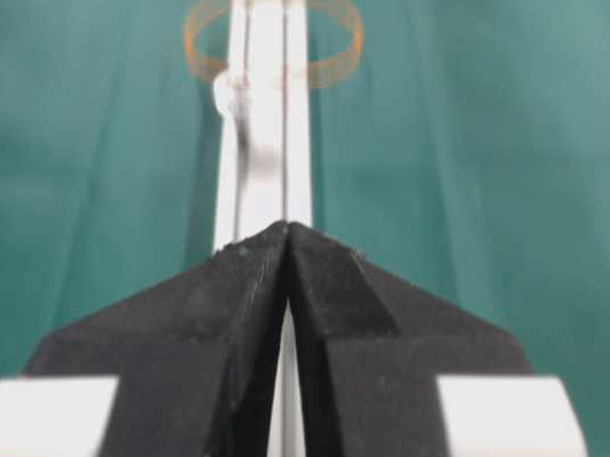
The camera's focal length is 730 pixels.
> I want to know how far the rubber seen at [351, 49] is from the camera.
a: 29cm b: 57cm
b: 57cm
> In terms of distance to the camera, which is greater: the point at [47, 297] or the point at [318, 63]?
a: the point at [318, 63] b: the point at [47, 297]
a: the point at [318, 63]
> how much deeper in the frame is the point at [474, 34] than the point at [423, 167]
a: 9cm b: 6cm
a: 9cm
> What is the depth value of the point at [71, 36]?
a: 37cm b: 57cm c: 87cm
b: 57cm
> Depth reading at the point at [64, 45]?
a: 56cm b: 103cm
a: 56cm
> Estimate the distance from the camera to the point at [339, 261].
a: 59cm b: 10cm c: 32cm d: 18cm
b: 10cm
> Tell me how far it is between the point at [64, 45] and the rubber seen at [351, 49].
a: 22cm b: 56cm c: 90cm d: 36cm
a: 22cm
